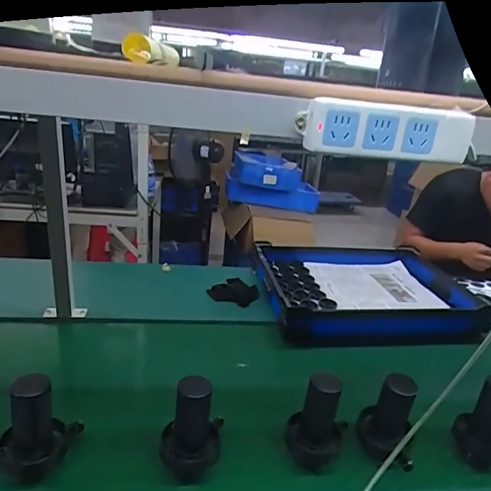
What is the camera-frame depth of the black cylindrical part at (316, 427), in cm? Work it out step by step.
Edges: (332, 374), (302, 467)
Actual size across the view ≈ 17.2 cm
Size in the image = sqrt((332 - 302)^2 + (467 - 374)^2) = 98 px
Focal length ≈ 410 px
Depth = focal length * actual size / size in the image = 410 * 17.2 / 98 = 72.0 cm
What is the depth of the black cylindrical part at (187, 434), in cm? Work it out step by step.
Edges: (210, 381), (178, 480)
Actual size across the view ≈ 16.9 cm
Size in the image = sqrt((210 - 178)^2 + (480 - 381)^2) = 104 px
Depth = focal length * actual size / size in the image = 410 * 16.9 / 104 = 66.6 cm
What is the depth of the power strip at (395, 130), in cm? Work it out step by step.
Edges: (294, 124), (471, 141)
Actual size across the view ≈ 18.2 cm
Size in the image = sqrt((471 - 294)^2 + (141 - 124)^2) = 178 px
Depth = focal length * actual size / size in the image = 410 * 18.2 / 178 = 41.9 cm
